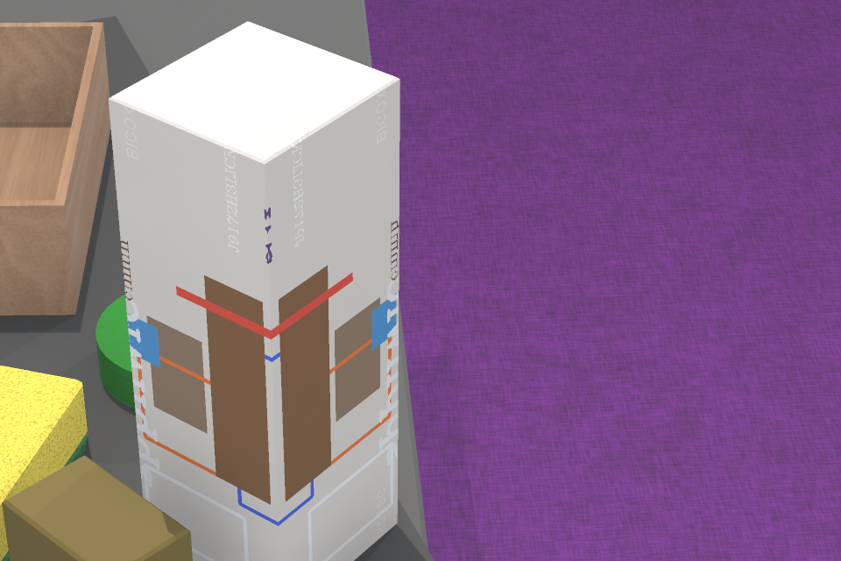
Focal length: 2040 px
The distance from the camera to the box located at column 264, row 294 is 66 centimeters.
The depth of point column 643, row 24 is 312 centimeters.
As far as I can tell, point column 458, row 99 is 292 centimeters from the camera.
The real-world distance between the box located at column 264, row 294 and point column 432, row 410 is approximately 167 centimeters.
The range from the camera to point column 723, row 460 is 226 centimeters.
From the camera's viewpoint, the farther of point column 435, row 181 and point column 593, row 469 is point column 435, row 181.
